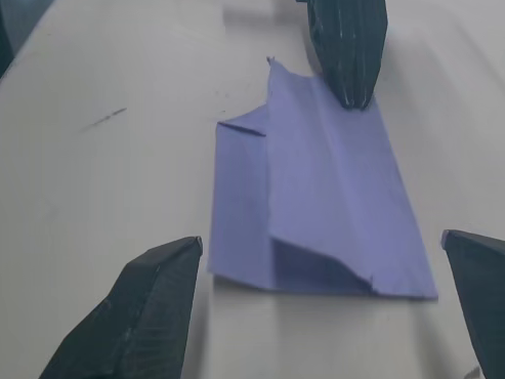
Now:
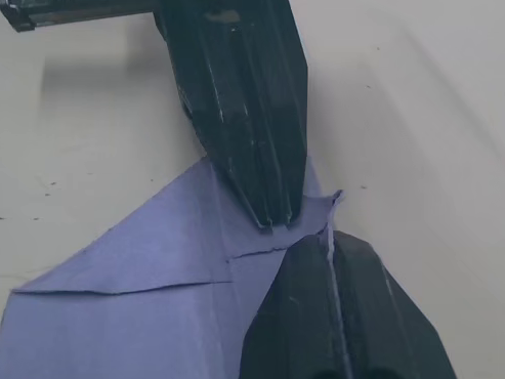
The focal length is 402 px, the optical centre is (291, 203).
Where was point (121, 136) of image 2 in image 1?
[276, 53]
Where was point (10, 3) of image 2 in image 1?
out of view
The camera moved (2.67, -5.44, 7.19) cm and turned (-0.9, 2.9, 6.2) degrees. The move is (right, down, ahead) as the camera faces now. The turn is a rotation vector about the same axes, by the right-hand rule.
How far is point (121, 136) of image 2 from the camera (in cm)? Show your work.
Same point in image 1: (276, 53)
Lens distortion: small
With the camera's turn undone = (276, 53) rotated by (0.9, -2.9, -6.2) degrees = (239, 49)
Parallax in x = 239 - 121 = 118 px
Pixels from centre = 239 - 291 = -52 px
Depth = (focal length · move right - pixels from centre · move ahead) / parallax = (402 · 2.67 - (-52) · 7.19) / 118 = (1073.34 - (-373.88)) / 118 = 1447.22 / 118 = 12.3 cm
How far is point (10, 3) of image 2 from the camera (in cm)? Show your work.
Same point in image 1: out of view, so can't triangulate
Depth by eye ≈ 10.9 cm
